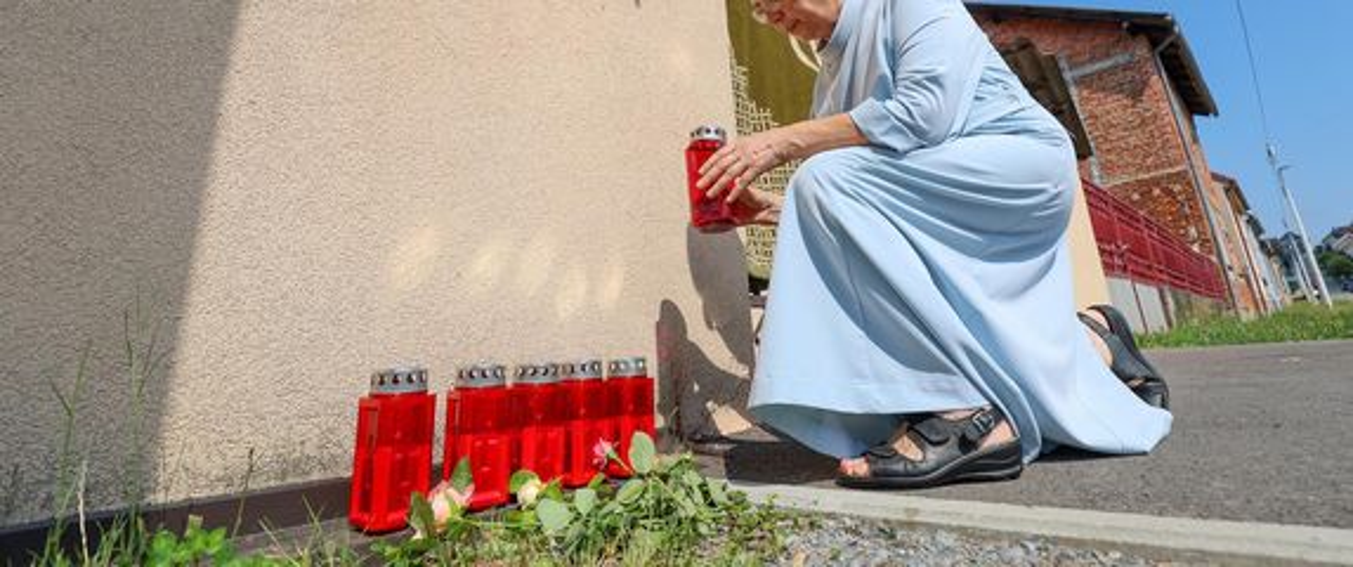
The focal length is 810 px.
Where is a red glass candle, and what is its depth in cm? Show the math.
Location: (390, 450)
Edges: (374, 530), (407, 369)
Apparent size = sqrt((407 - 374)^2 + (530 - 369)^2) = 164 px
Real size ≈ 21.2 cm
Depth = focal length * real size / apparent size = 810 * 21.2 / 164 = 104.7 cm
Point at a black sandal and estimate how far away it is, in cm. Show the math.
Location: (943, 457)
Edges: (837, 478), (1018, 440)
Apparent size = sqrt((1018 - 837)^2 + (478 - 440)^2) = 185 px
Real size ≈ 28.0 cm
Depth = focal length * real size / apparent size = 810 * 28.0 / 185 = 122.6 cm
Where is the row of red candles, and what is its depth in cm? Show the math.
Location: (494, 431)
Edges: (353, 461), (652, 395)
Apparent size = sqrt((652 - 353)^2 + (461 - 395)^2) = 306 px
Real size ≈ 45.1 cm
Depth = focal length * real size / apparent size = 810 * 45.1 / 306 = 119.4 cm
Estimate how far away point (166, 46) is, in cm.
111.5
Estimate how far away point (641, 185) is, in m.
1.784
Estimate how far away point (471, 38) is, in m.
1.496
